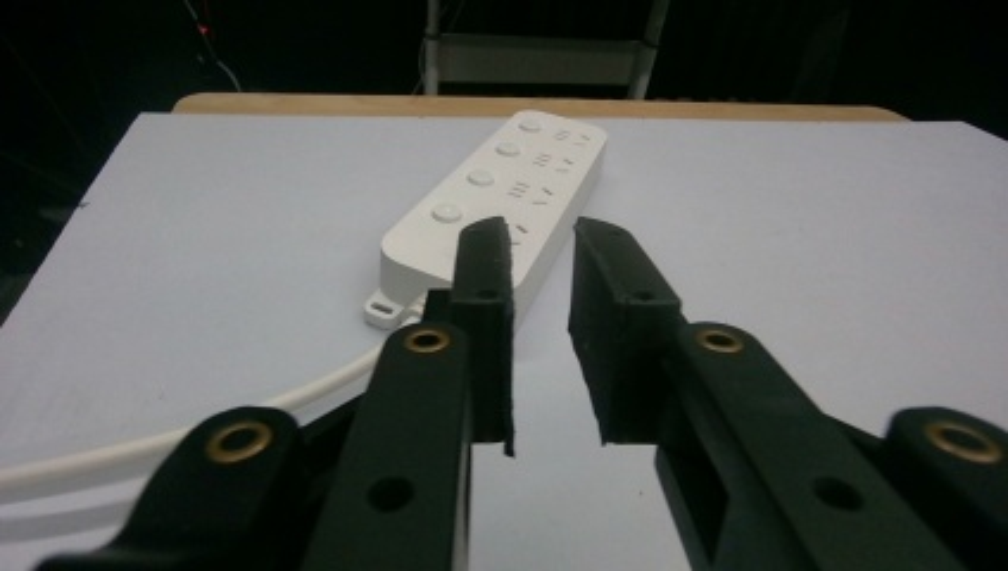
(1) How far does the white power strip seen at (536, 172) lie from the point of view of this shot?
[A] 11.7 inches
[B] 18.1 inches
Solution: A
